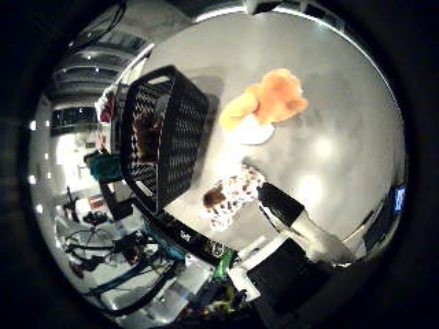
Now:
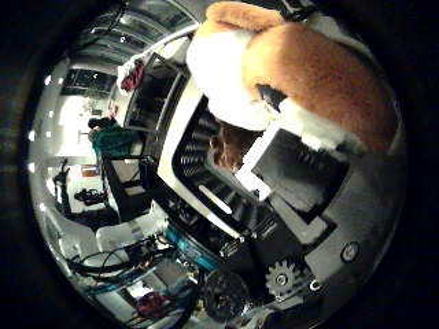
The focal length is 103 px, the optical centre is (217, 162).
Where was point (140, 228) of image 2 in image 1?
[124, 225]
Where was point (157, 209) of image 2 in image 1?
[136, 210]
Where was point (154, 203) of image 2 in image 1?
[134, 206]
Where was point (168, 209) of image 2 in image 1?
[143, 209]
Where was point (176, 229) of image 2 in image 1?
[149, 224]
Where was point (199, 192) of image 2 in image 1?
[135, 185]
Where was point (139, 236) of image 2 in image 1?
[124, 232]
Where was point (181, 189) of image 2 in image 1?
[146, 191]
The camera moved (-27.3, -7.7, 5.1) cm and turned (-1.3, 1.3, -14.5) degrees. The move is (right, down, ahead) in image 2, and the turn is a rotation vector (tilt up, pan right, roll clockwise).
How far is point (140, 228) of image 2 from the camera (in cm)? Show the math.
Same point in image 1: (124, 225)
Lens distortion: too large to triangulate
Depth by eye ~ 32.8 cm
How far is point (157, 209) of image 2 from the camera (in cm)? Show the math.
Same point in image 1: (136, 210)
Lens distortion: too large to triangulate
Depth by eye ~ 43.9 cm
